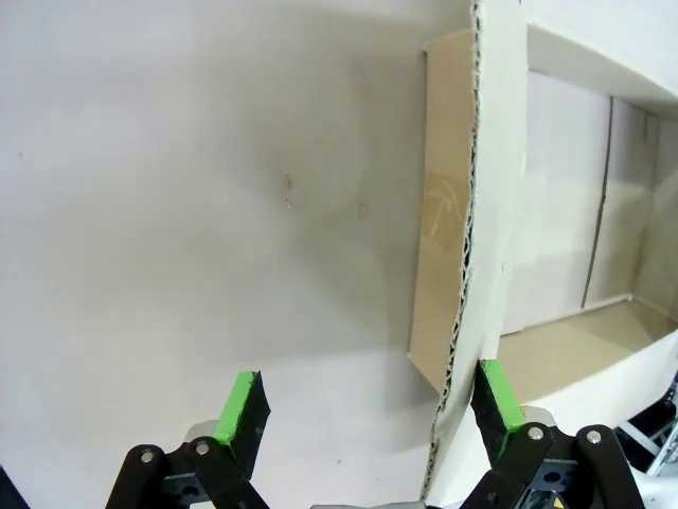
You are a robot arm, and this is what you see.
From the camera's viewpoint, the closer of point (242, 416) and point (533, 449) is point (533, 449).
The camera is separated from point (632, 208) by 35.5 cm.
Seen from the camera, point (263, 51) lies at a depth of 20.7 cm.
From the lens, point (155, 375) is about 25.8 cm away.
The distance from the camera to point (357, 208) is 26.2 cm.
Point (218, 126) appears at a camera distance of 21.5 cm.
In the real scene, point (263, 51) and point (632, 208) are separated by 41.7 cm, point to point.
